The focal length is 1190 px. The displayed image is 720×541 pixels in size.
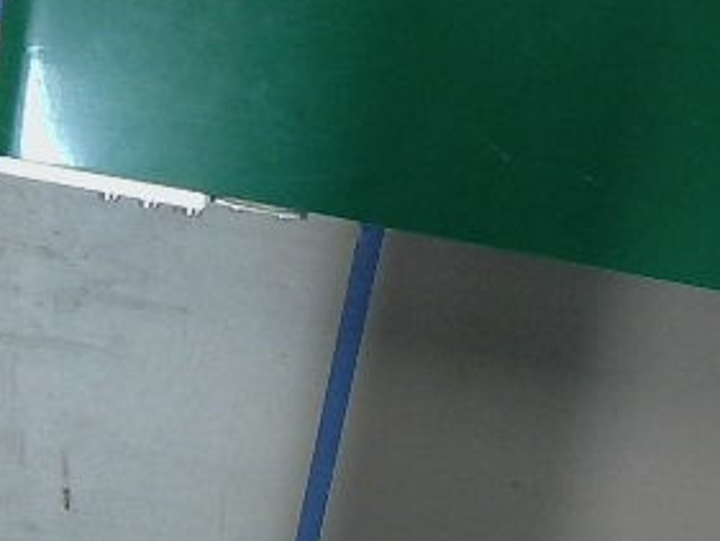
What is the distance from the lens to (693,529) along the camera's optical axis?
51.3 cm

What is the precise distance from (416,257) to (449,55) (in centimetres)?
11.0

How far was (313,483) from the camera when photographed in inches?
19.87

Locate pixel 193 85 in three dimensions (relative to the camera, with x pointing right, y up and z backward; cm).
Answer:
(-5.6, 6.2, -39.8)

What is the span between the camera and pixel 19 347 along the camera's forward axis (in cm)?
49.0

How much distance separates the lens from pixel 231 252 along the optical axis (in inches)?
19.03

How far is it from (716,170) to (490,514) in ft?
0.602

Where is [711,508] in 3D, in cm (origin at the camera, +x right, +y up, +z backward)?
(15.0, -10.2, -51.2)

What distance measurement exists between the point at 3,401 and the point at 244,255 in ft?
0.390

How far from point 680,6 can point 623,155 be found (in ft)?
0.174

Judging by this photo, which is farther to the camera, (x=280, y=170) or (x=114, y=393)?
(x=114, y=393)

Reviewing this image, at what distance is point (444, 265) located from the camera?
48.7 cm

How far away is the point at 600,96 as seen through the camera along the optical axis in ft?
1.322

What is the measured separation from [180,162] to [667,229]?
16.9 cm

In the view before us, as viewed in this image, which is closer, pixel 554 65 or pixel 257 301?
pixel 554 65

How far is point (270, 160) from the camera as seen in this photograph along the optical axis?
0.403 metres

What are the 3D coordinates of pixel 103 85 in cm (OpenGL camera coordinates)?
(-8.6, 6.2, -39.7)

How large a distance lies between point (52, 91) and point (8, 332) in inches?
5.21

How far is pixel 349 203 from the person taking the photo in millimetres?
407

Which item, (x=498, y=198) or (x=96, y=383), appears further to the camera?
(x=96, y=383)

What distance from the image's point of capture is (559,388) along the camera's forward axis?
1.637ft
